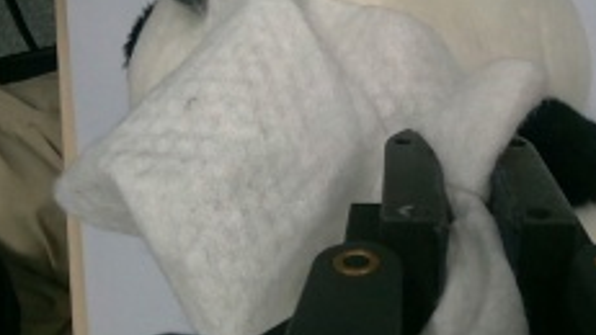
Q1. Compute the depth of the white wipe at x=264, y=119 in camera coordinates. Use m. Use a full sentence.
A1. Measured from the camera, the white wipe at x=264, y=119 is 0.117m away.

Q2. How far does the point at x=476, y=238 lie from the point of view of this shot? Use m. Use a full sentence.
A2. As far as I can tell, the point at x=476, y=238 is 0.083m from the camera.

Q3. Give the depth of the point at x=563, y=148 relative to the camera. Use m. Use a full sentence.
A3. From where the picture was taken, the point at x=563, y=148 is about 0.128m away.

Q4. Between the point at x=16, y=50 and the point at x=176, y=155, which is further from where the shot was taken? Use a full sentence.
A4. Of the point at x=176, y=155 and the point at x=16, y=50, the one with the larger depth is the point at x=16, y=50.

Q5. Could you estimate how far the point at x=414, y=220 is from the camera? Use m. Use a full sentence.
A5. The scene depth at the point at x=414, y=220 is 0.076m.

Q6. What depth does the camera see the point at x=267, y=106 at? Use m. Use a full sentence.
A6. The depth of the point at x=267, y=106 is 0.119m.

